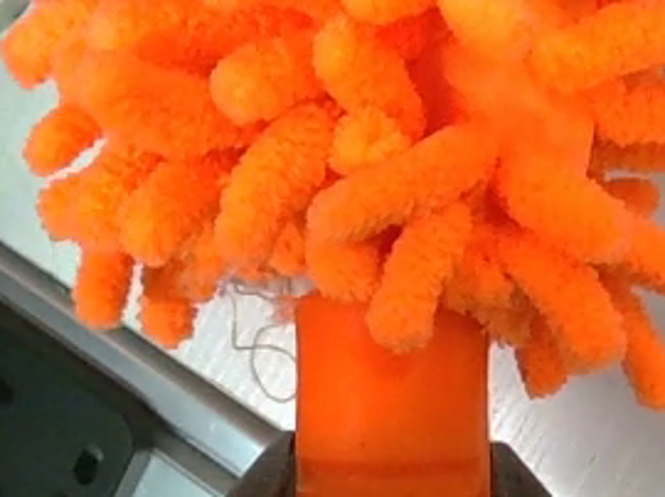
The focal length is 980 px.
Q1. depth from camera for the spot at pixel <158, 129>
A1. 0.103 metres

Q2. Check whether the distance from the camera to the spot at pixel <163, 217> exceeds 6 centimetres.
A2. yes

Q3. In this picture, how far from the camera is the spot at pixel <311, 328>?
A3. 0.113 metres

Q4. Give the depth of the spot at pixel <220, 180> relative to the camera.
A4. 0.106 metres

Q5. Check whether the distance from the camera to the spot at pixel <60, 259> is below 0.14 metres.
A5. no

